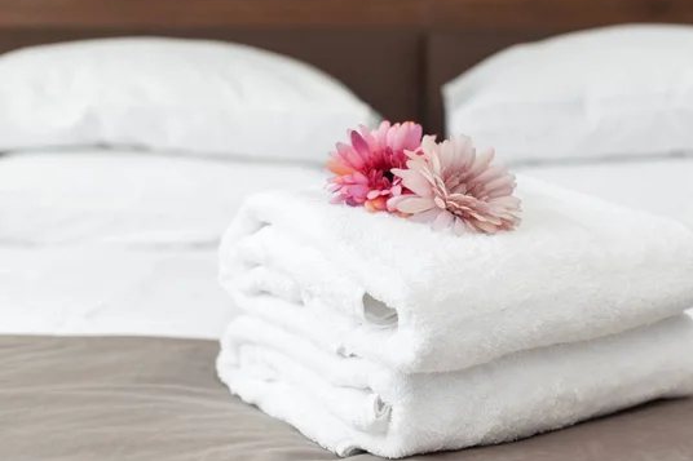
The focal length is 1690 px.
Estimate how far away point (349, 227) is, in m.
1.289
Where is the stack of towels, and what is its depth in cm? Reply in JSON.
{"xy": [458, 318], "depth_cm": 119.1}
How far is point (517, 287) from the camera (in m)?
1.230
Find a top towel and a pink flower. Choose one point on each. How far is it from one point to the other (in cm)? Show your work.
Top towel: pixel (468, 274), depth ≈ 121.8 cm
Pink flower: pixel (457, 189), depth ≈ 128.5 cm
Offset across the image ≈ 6.3 cm
Depth offset = 128.5 - 121.8 = 6.7 cm
Straight-line distance = √(offset across the image² + depth offset²) = √(6.3² + 6.7²) = 9.2 cm
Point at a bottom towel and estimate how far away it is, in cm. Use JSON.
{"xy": [458, 398], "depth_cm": 122.1}
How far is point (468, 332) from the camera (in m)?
1.194
